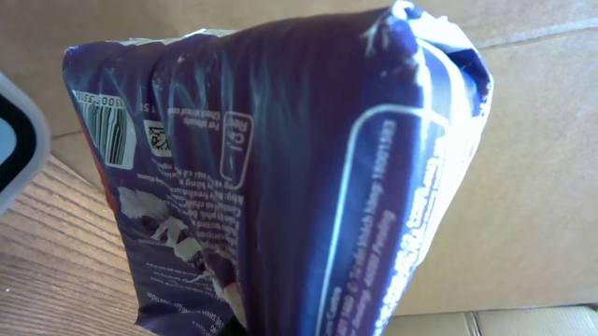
pixel (525, 211) distance from viewpoint - 0.332m
pixel (453, 296) distance from viewpoint - 0.595m
the cardboard wall @ (533, 187) distance from viewpoint - 0.296m
pixel (466, 220) distance from viewpoint - 0.354m
